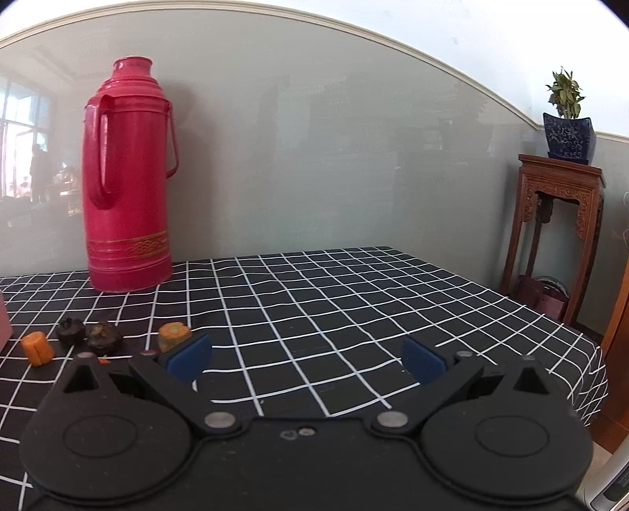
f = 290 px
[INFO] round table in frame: NO.
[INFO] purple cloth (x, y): Purple cloth not found.
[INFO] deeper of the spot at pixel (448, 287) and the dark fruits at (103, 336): The spot at pixel (448, 287).
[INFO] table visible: YES.
